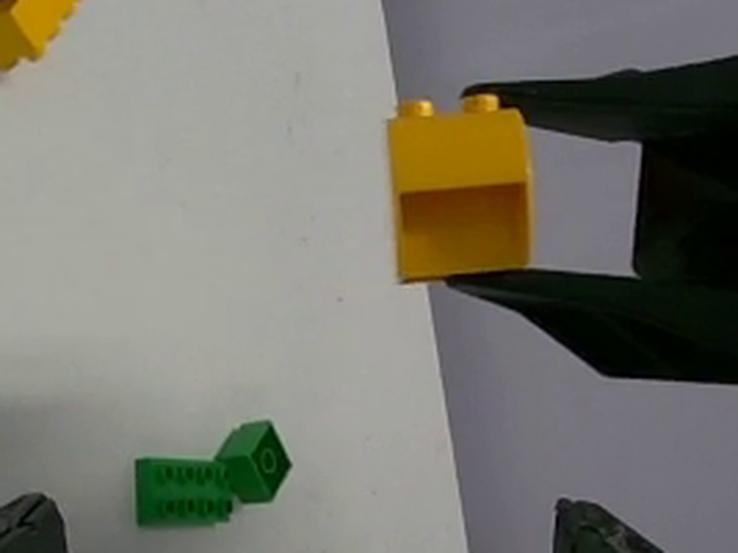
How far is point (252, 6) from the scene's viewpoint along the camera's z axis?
0.687m

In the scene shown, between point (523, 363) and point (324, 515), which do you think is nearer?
point (324, 515)

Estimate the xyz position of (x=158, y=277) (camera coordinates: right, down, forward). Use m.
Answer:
(-0.106, 0.001, 0.549)

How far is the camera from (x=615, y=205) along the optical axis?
0.863m

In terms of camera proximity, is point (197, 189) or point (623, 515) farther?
point (623, 515)

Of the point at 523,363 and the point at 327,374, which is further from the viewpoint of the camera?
the point at 523,363

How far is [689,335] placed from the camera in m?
0.278

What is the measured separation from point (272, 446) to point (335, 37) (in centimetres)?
34.0

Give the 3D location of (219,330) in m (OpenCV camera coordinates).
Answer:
(-0.081, 0.030, 0.588)

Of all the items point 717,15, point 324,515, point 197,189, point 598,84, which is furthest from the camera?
point 717,15

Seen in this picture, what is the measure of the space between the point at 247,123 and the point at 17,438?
0.278 metres

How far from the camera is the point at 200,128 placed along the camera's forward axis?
60.8 cm

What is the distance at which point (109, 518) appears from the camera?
1.575 ft

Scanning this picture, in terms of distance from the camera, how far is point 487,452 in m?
0.899

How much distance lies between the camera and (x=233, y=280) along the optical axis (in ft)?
2.008

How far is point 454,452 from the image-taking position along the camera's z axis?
90.8cm

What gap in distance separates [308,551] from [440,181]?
416 millimetres

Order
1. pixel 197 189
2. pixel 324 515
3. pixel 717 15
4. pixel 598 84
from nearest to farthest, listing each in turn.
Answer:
pixel 598 84, pixel 197 189, pixel 324 515, pixel 717 15

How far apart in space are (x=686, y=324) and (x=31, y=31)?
300mm

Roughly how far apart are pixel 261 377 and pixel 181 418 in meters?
0.083

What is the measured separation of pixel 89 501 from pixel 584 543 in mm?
382

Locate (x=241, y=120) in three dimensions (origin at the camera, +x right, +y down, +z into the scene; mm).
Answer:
(-75, -90, 651)

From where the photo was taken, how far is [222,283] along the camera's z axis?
59.9 cm
